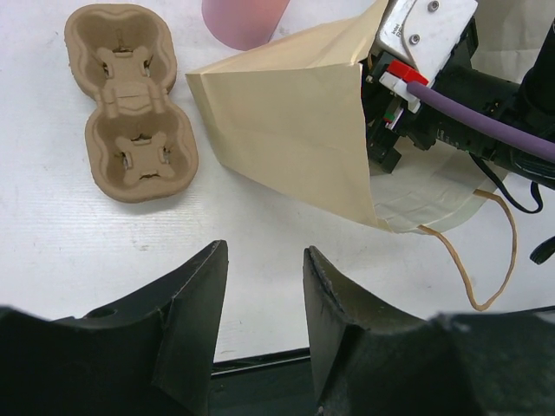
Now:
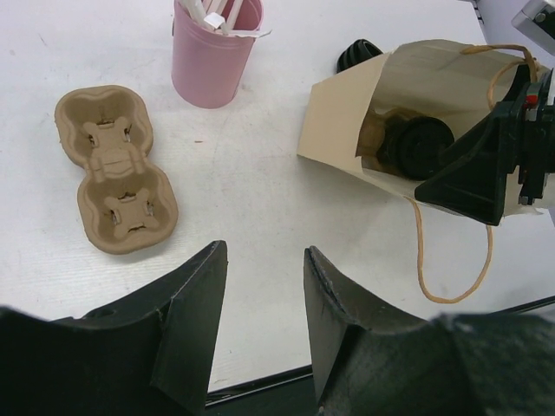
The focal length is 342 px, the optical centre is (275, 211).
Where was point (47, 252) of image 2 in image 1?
[47, 192]
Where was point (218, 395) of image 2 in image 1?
[224, 366]
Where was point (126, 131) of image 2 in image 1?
[145, 64]
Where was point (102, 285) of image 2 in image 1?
[107, 235]
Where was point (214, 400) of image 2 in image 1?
[219, 371]
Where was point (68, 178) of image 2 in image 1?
[75, 109]
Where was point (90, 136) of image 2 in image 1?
[104, 64]
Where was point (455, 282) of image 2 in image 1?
[485, 274]
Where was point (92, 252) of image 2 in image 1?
[98, 197]
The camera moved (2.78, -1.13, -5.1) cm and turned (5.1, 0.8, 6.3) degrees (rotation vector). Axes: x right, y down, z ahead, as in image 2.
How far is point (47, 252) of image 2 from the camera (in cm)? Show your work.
Match in image 1: (47, 192)
Lens distortion: small
With the camera's turn undone = (47, 192) rotated by (-5.1, -0.8, -6.3) degrees = (40, 248)
Parallax in x = 40 - 47 = -7 px, too small to triangulate
Depth by eye ~ 41.3 cm
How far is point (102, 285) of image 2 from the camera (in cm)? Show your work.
Match in image 1: (107, 235)
Lens distortion: small
With the camera's turn undone = (107, 235) rotated by (-5.1, -0.8, -6.3) degrees = (104, 285)
Parallax in x = 104 - 102 = 2 px, too small to triangulate
Depth by eye ~ 42.3 cm
